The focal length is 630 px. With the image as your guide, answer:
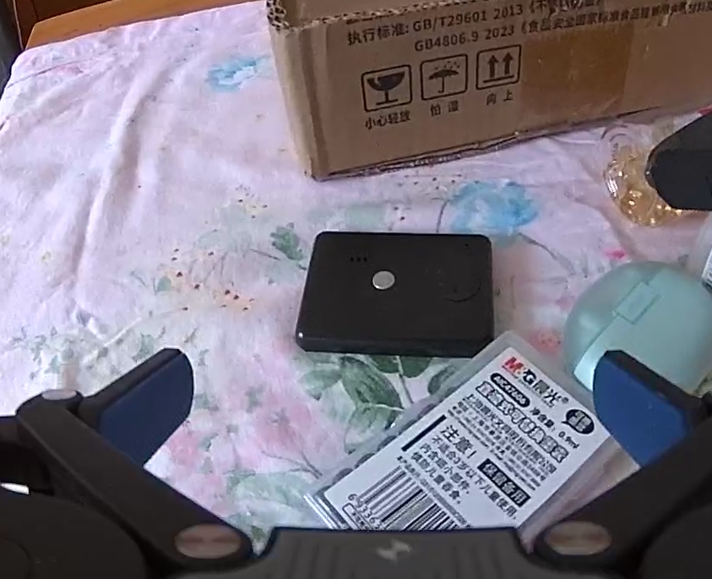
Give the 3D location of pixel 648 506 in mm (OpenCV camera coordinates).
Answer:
(34, 27, 67)

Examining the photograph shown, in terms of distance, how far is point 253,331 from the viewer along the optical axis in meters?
0.226

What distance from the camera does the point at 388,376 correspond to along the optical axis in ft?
0.693

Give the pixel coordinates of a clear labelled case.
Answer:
(469, 451)

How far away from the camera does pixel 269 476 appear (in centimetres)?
19.2

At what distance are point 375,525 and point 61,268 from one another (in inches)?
6.81

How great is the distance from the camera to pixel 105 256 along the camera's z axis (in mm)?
255

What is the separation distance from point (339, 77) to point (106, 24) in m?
0.265

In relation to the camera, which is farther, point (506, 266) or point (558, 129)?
point (558, 129)

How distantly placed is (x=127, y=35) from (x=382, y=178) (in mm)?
229

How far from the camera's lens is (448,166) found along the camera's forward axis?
27.1 centimetres

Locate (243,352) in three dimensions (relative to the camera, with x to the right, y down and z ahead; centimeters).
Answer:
(-4.0, 2.3, 22.2)

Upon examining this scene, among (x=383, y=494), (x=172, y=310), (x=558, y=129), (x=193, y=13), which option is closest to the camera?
(x=383, y=494)

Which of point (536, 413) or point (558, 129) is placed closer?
point (536, 413)

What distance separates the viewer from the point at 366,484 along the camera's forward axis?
0.177m

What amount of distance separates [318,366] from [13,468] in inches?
5.26

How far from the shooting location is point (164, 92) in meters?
0.330

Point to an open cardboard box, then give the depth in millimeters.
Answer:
(528,62), 243 millimeters

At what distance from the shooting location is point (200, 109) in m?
0.316
